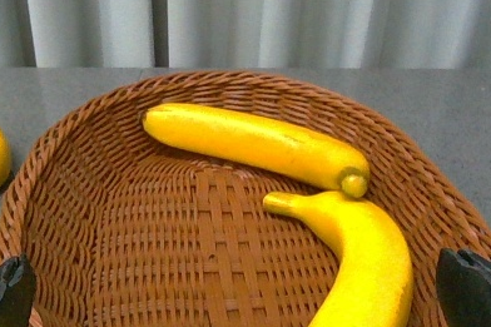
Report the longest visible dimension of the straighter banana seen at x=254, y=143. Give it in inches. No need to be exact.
Approximately 7 in
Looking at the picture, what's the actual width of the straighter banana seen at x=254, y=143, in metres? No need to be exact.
Approximately 0.04 m
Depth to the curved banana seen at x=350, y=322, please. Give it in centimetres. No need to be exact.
Approximately 23 cm
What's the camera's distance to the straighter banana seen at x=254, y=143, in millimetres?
Approximately 380 mm
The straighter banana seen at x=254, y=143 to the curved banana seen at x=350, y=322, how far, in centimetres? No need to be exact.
Approximately 17 cm
